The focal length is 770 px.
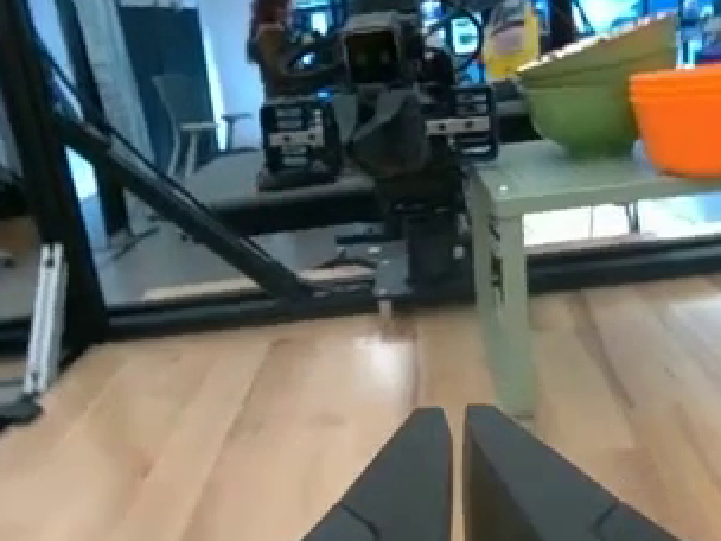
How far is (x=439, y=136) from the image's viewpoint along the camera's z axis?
0.602 meters

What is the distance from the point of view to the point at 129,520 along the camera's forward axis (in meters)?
0.464

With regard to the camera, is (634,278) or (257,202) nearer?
(634,278)

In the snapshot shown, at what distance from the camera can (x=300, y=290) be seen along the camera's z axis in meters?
0.767

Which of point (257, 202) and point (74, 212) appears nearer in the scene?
point (74, 212)

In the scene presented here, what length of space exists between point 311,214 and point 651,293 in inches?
21.51

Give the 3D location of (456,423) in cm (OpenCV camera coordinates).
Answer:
(6.3, 10.1, 50.4)

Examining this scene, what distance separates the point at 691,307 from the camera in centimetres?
65.3

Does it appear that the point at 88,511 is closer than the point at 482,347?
Yes

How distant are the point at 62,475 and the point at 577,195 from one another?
0.389m

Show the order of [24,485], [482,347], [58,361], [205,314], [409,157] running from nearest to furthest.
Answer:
[24,485]
[409,157]
[482,347]
[58,361]
[205,314]

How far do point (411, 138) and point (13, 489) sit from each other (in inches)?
14.54

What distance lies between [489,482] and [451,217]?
0.675m

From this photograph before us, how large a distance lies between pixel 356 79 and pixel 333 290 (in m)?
0.236

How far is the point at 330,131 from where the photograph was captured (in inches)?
23.91

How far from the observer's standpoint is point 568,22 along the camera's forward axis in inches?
56.31

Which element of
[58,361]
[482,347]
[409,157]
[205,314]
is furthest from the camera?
[205,314]

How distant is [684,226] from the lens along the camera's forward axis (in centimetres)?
81.6

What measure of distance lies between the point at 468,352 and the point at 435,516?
57.0cm

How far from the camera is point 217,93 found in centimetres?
443.2

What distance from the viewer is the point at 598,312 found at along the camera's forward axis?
67.8cm

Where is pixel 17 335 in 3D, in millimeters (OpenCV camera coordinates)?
(-352, 68, 803)

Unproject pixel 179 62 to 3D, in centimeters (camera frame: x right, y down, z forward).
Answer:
(-99.0, -113.2, 432.5)
